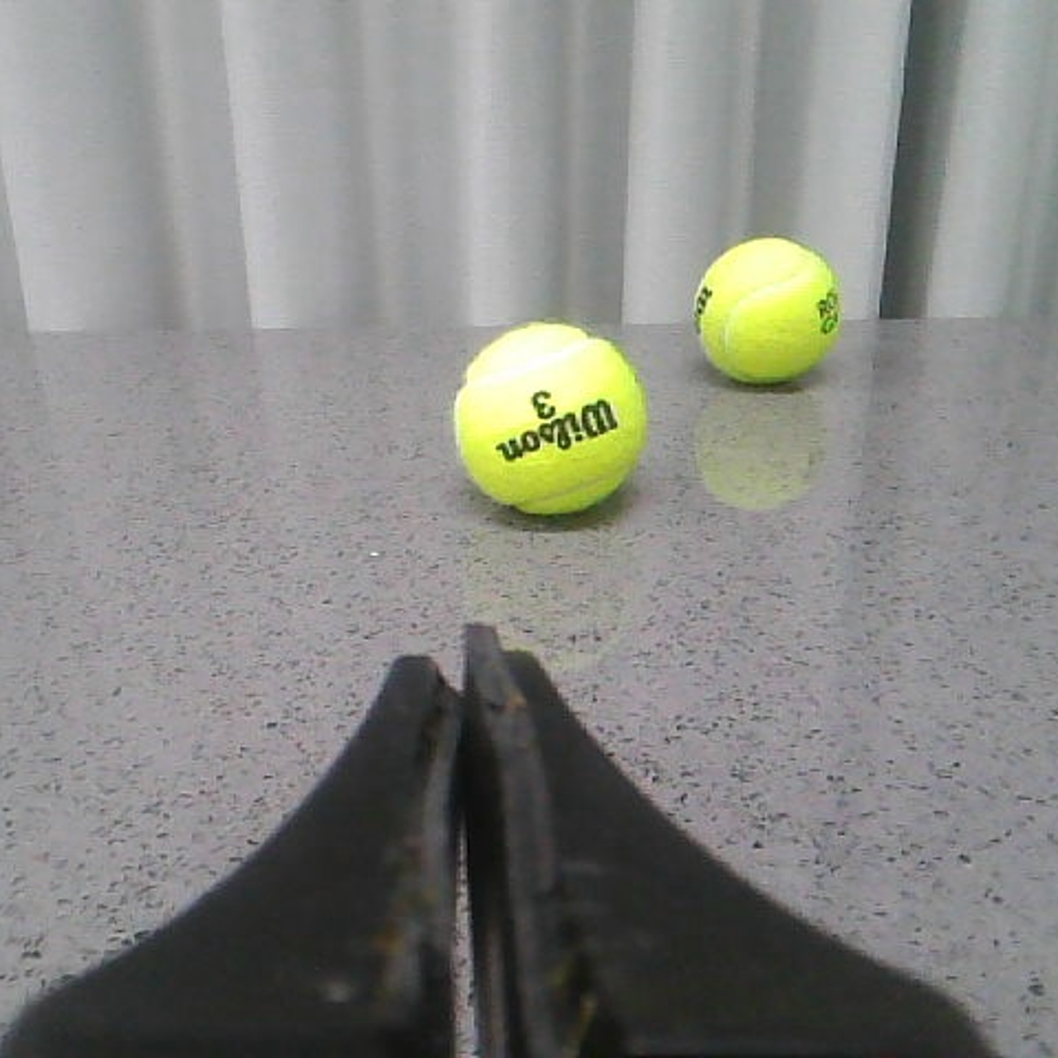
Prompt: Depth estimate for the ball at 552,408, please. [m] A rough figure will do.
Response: about 0.37 m

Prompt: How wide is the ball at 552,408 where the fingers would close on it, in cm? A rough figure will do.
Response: about 7 cm

